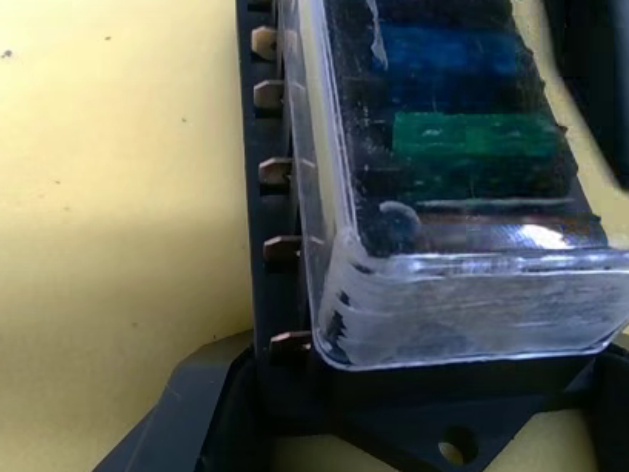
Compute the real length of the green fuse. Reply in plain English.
Roughly 1.9 centimetres at its longest.

